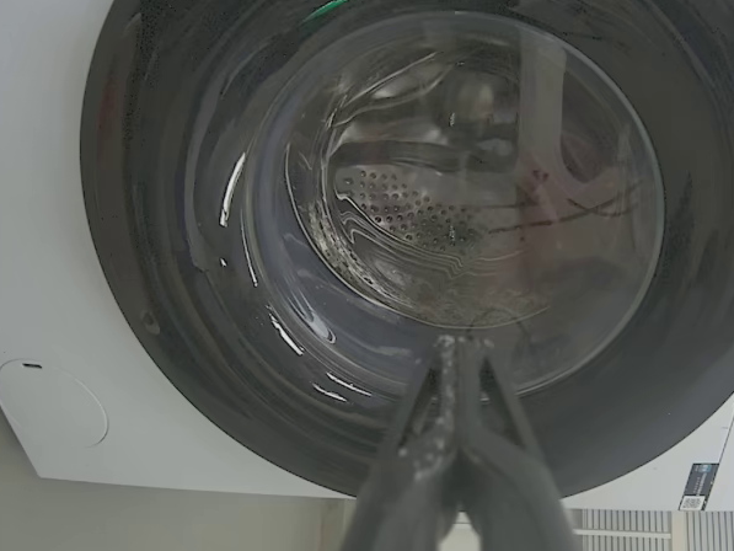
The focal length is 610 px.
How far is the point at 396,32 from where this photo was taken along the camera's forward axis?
0.387 meters

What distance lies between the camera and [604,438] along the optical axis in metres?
0.458

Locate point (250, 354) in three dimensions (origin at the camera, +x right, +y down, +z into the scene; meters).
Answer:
(-0.090, 0.063, 0.493)

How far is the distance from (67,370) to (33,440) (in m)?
0.124

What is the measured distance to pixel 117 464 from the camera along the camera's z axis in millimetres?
655

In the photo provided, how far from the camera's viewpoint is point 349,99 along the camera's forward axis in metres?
0.430

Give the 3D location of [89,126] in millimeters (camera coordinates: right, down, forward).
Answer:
(-183, -99, 445)

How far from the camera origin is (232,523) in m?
1.136

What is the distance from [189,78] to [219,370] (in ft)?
0.708

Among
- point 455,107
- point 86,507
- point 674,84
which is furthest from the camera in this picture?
point 86,507

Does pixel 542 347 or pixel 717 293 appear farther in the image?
pixel 542 347

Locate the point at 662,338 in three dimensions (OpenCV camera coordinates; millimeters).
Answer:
(220, 47, 421)

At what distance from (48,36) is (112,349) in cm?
25.9

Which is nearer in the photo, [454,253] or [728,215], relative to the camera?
[728,215]

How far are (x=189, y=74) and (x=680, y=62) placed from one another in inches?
11.74

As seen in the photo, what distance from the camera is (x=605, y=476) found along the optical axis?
1.537 ft

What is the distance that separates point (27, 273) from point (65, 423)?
0.558ft

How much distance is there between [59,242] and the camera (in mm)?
536

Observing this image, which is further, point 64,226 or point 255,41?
point 64,226

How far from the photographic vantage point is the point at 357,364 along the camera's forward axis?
519mm

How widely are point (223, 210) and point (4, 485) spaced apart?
1.437ft

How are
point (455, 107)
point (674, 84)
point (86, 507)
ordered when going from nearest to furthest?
point (674, 84) < point (455, 107) < point (86, 507)

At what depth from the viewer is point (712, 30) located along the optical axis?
321 millimetres
